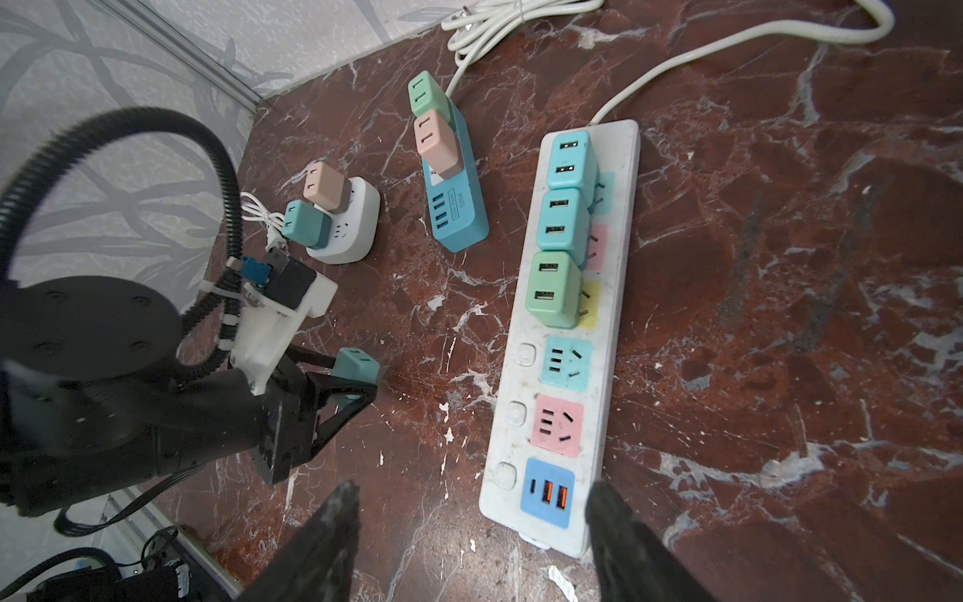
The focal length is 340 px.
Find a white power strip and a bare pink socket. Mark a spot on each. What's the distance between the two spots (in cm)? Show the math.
White power strip: pixel (620, 250), depth ≈ 24.9 cm
Bare pink socket: pixel (556, 425), depth ≈ 24.2 cm
Gap in the image plane ≈ 12.8 cm
Depth gap = 24.9 - 24.2 = 0.7 cm
Total distance = √(gap in the image plane² + depth gap²) = √(12.8² + 0.7²) = 12.8 cm
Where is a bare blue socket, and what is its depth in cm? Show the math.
Position in the image: (566, 364)
Edge pixels: (544, 359), (590, 367)
Span in pixels = √((590 - 544)² + (367 - 359)²) = 47 px
Physical span ≈ 3.3 cm
Distance from the camera = focal length × physical span / span in pixels = 340 × 3.3 / 47 = 23.9 cm
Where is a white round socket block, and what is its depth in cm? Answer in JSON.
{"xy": [354, 229], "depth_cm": 40.7}
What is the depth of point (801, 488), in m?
0.197
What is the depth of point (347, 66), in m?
0.568
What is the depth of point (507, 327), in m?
0.313
